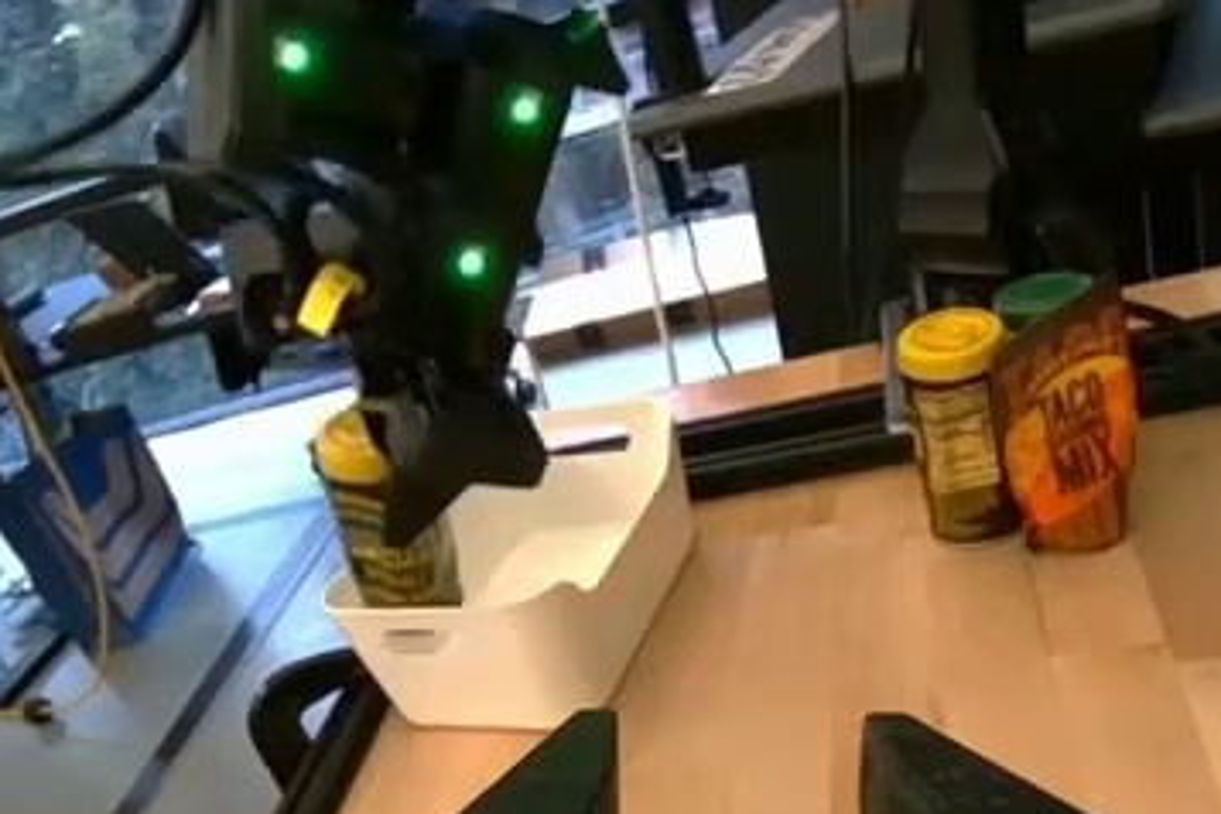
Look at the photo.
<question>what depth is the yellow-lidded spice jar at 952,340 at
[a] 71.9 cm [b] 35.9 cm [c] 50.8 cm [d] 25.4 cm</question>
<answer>c</answer>
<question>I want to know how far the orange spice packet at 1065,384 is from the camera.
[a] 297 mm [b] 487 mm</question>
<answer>b</answer>
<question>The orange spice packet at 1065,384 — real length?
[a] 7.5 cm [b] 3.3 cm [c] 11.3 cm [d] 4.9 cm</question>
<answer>c</answer>
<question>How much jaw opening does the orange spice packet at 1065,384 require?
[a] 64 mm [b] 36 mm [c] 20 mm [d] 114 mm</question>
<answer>a</answer>
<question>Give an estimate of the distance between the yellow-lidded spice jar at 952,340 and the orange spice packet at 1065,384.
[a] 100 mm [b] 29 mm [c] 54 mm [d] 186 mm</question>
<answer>c</answer>
